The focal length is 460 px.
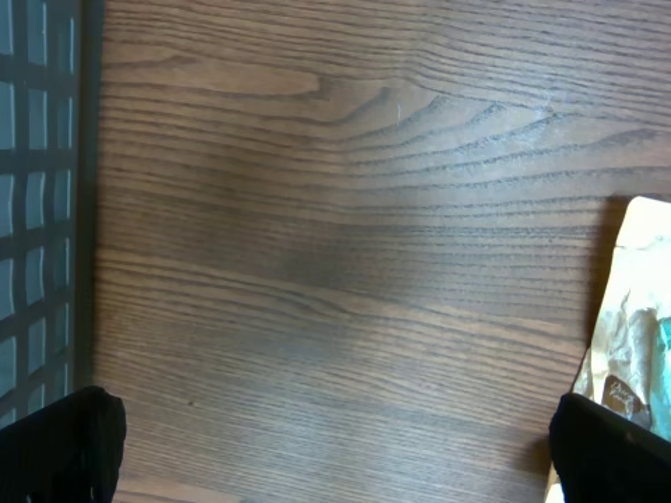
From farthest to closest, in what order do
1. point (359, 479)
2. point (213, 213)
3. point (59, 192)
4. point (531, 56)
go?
point (359, 479), point (213, 213), point (531, 56), point (59, 192)

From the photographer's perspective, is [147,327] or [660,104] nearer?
[660,104]

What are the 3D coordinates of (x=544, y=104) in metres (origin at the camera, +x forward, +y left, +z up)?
(0.251, -0.116, 0.082)

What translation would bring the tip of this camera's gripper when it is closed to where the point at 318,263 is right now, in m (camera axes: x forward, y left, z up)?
(0.185, 0.009, 0.027)

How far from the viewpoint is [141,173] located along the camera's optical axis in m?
0.277

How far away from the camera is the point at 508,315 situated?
27.6 cm

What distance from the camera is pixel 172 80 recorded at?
0.869ft

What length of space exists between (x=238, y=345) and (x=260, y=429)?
0.203ft

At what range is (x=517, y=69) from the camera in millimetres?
249

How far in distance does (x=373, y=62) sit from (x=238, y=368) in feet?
0.679

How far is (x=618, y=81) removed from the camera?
0.246 m

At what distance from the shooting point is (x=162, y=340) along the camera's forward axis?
299 millimetres

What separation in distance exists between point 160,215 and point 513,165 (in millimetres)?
214

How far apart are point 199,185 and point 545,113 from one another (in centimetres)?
20.5

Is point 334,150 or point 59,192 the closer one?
point 59,192

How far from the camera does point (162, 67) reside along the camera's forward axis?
0.264 m

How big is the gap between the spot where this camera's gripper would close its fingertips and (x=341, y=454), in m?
0.234

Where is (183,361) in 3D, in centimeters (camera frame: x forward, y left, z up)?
(30.1, 10.1, -7.3)

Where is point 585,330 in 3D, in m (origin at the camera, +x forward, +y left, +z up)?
(0.275, -0.151, -0.048)

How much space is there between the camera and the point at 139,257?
289mm

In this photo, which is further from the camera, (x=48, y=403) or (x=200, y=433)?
(x=200, y=433)

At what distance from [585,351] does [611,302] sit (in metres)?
0.050

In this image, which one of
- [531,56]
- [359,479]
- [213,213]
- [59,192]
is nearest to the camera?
[59,192]

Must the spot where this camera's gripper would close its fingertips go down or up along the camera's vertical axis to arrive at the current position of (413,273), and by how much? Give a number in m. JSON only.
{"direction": "up", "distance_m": 0.021}

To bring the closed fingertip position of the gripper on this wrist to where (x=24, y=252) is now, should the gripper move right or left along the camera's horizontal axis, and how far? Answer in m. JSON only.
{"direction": "left", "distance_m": 0.140}

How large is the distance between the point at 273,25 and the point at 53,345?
8.33 inches

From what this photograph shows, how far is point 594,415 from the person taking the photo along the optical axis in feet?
0.268
